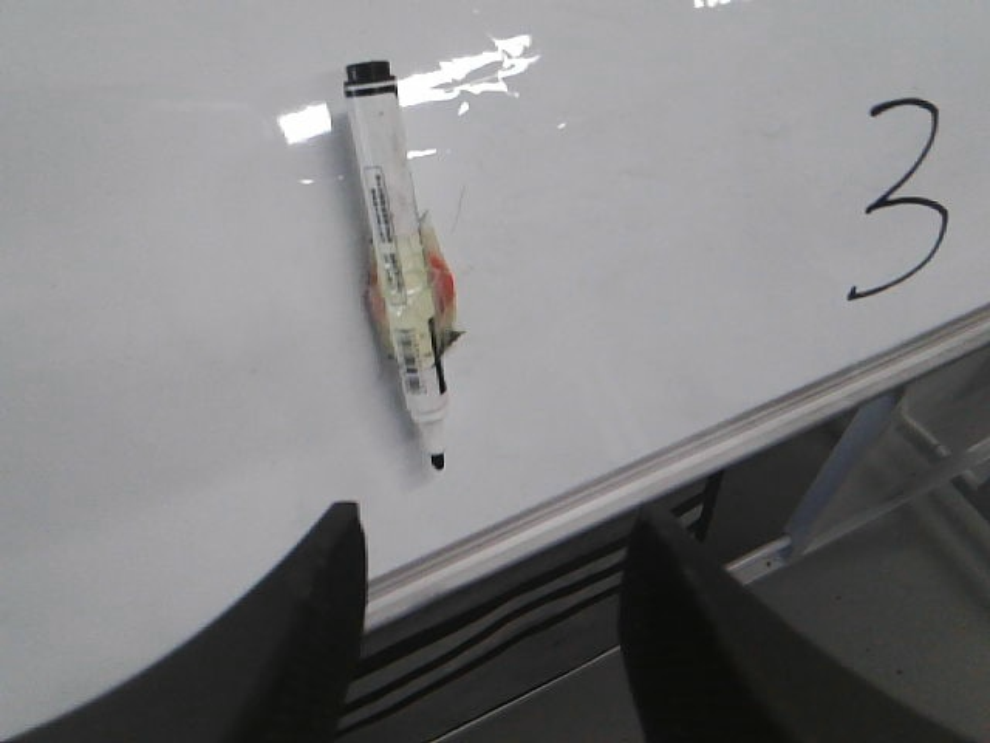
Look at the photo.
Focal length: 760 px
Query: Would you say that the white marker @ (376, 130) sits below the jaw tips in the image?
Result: no
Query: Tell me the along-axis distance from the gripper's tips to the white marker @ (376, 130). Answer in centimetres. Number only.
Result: 14.3
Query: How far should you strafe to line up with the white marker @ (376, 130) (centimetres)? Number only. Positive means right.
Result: -3.4
